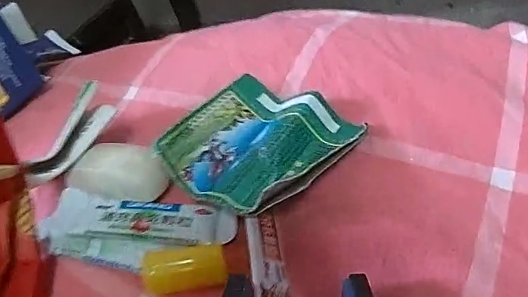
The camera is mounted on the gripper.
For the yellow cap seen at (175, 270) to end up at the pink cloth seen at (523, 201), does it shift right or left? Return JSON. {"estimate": "right"}
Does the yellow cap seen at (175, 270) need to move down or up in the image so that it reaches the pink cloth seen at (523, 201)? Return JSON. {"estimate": "up"}
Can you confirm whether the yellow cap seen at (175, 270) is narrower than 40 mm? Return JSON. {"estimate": true}
